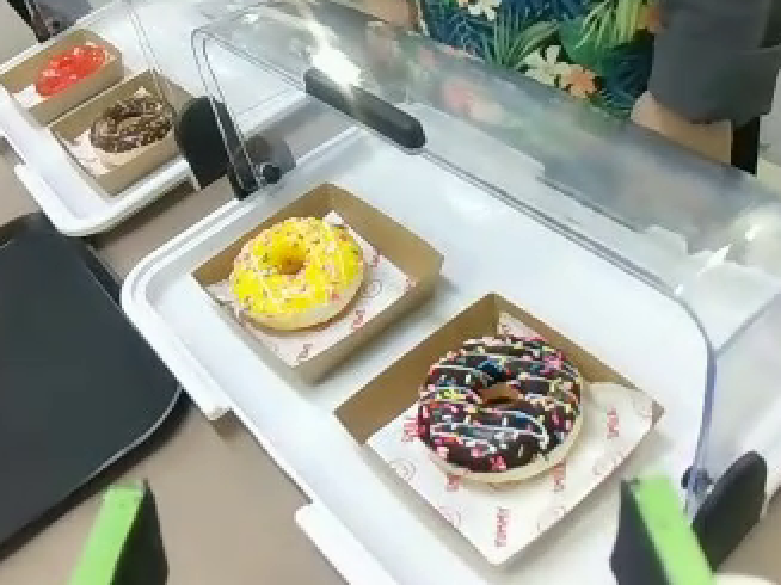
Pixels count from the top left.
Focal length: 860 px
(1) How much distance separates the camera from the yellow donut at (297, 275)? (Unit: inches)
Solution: about 23.6in
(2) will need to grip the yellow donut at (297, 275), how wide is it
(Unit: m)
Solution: about 0.092m
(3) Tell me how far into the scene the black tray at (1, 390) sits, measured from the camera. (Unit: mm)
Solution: about 636mm
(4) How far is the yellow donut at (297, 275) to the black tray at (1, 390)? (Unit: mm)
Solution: about 260mm
